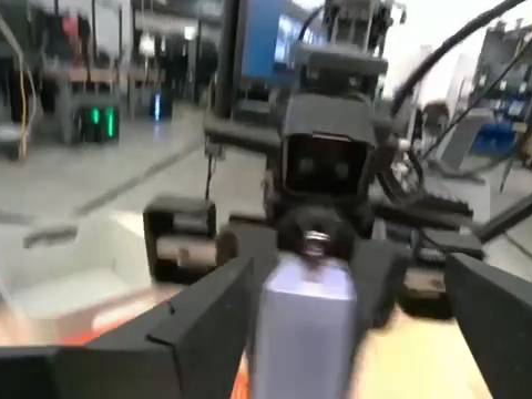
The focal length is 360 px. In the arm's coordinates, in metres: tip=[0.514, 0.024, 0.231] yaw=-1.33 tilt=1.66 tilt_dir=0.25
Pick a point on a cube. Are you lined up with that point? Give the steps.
Cube: at (307, 316)
Going straight down, the gripper lands at: (342, 304)
Offset right in the picture ≈ -0.011 m
Offset up in the picture ≈ -0.002 m
Picture right, in the arm's axes = (cos(yaw), sin(yaw)) = (cos(-1.33), sin(-1.33)) = (0.238, -0.971)
Picture up, in the arm's axes = (-sin(yaw), cos(yaw)) = (0.971, 0.238)
Move = offset right × picture right + offset up × picture up = -0.011 × (0.238, -0.971) + (-0.002) × (0.971, 0.238) = (-0.005, 0.010) m
Goal = tip + move = (0.514, 0.024) + (-0.005, 0.010) = (0.509, 0.034) m
Length of the move = √((-0.005)² + 0.010²) = 0.011 m
Lined up (within 0.02 m)? 0.011 < 0.02, so yes
